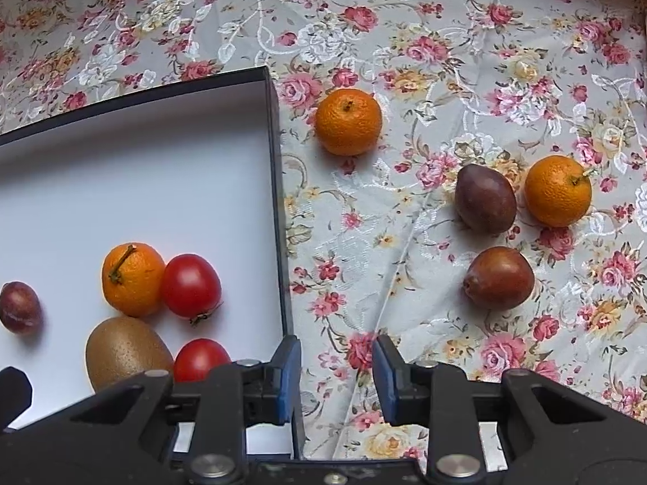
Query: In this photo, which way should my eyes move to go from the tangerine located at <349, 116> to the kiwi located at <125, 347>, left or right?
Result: Left.
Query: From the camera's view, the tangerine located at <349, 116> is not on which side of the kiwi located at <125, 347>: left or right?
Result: Left.
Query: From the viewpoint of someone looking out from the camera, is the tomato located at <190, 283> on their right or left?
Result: Left.
